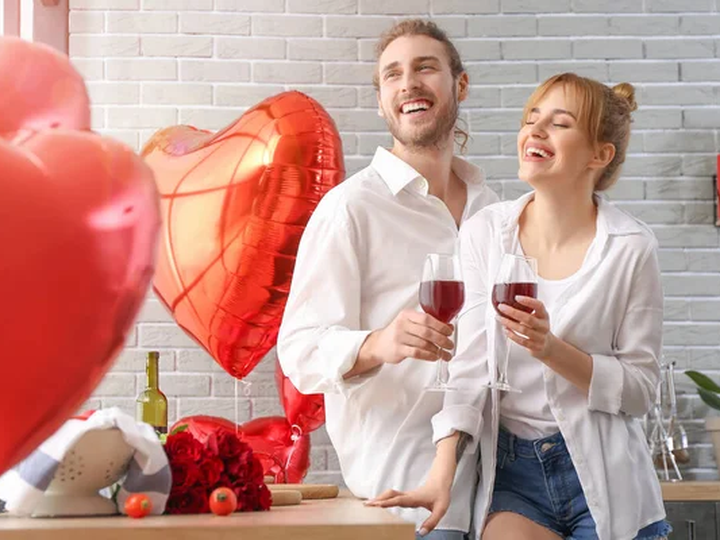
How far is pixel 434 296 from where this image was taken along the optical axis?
184 centimetres

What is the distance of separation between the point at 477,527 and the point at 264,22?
2236 millimetres

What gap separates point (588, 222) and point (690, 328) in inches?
65.7

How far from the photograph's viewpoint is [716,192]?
3.71 meters

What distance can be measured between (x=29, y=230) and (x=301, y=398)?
2243 mm

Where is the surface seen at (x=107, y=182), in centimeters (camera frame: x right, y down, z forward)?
(-24, -8, 101)

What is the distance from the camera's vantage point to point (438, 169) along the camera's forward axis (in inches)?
101

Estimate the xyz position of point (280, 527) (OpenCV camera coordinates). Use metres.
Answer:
(-0.10, 0.33, 1.37)

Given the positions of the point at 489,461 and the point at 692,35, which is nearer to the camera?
the point at 489,461

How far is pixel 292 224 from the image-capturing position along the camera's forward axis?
296 cm

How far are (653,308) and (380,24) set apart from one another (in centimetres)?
196

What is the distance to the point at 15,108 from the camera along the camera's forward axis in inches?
44.3

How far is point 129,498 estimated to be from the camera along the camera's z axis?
4.90 feet

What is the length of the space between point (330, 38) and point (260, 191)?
3.22ft

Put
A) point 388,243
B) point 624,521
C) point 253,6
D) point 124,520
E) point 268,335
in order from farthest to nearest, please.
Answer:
point 253,6, point 268,335, point 388,243, point 624,521, point 124,520

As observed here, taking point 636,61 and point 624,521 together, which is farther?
point 636,61

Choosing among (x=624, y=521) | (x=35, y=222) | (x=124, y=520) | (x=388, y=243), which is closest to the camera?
(x=35, y=222)

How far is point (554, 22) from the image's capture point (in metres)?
3.76

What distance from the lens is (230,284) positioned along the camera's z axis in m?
2.98

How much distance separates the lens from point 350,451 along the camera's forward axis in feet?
7.60

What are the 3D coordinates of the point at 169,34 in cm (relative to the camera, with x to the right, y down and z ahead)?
(-65, -81, 370)

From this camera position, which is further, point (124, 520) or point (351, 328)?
point (351, 328)

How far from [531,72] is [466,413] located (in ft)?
6.57
